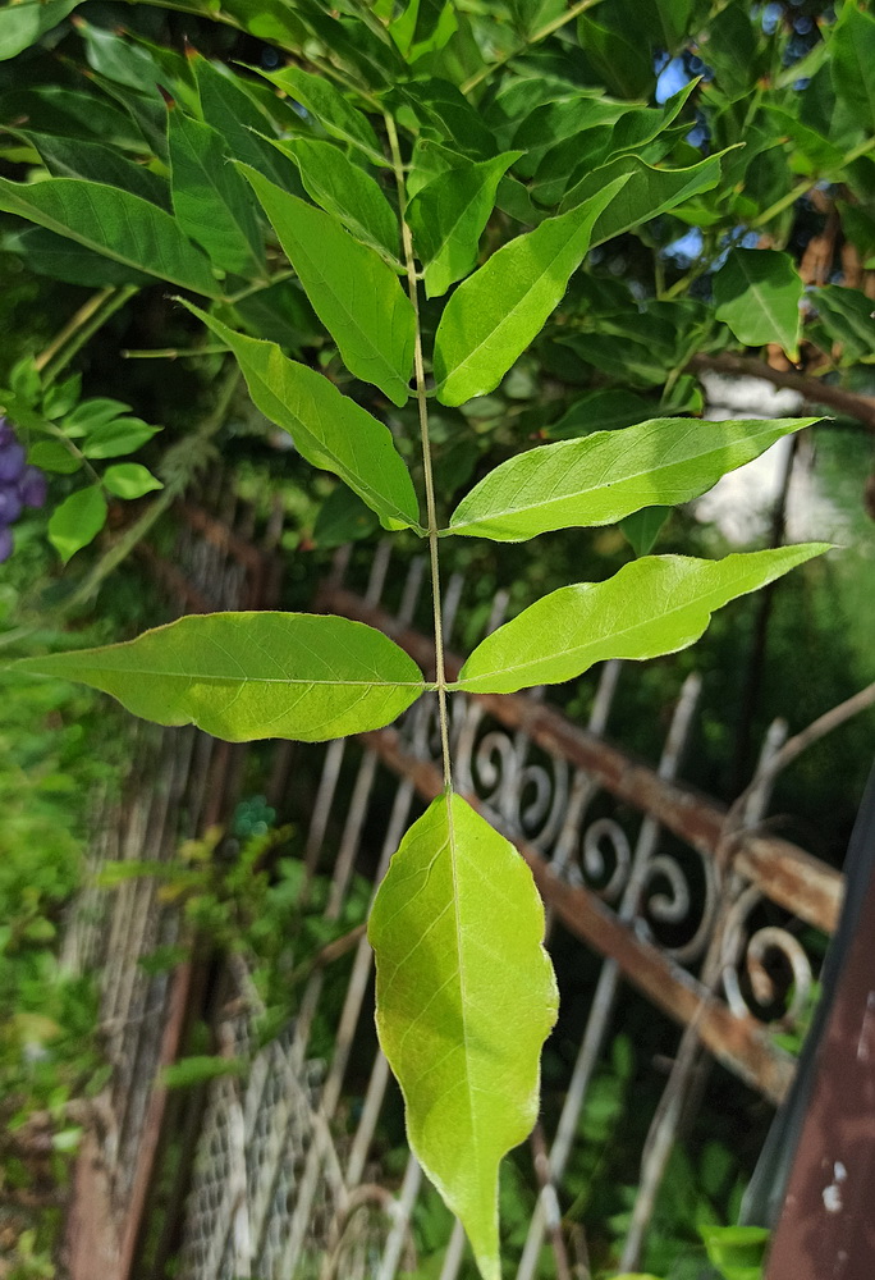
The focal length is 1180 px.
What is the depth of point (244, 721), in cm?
21.0
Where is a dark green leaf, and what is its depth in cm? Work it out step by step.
Position in the image: (346, 289)
Opposite edges: (251, 169), (407, 397)
Apparent size = √((407 - 251)² + (397 - 169)²) = 276 px
Physical size ≈ 4.9 cm
Distance from the camera = focal length · physical size / apparent size = 1180 · 4.9 / 276 = 20.9 cm
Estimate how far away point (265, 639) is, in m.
0.208
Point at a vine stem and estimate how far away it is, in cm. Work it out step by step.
Position in the image: (424, 439)
Opposite edges: (388, 117), (449, 787)
Apparent size = √((449 - 388)² + (787 - 117)²) = 673 px
Physical size ≈ 14.3 cm
Distance from the camera = focal length · physical size / apparent size = 1180 · 14.3 / 673 = 25.1 cm
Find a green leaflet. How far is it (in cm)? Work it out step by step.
Position in the image: (253, 675)
Opposite edges: (15, 663), (422, 682)
Apparent size = √((422 - 15)² + (682 - 663)²) = 407 px
Physical size ≈ 7.2 cm
Distance from the camera = focal length · physical size / apparent size = 1180 · 7.2 / 407 = 20.9 cm
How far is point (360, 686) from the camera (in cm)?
22.4
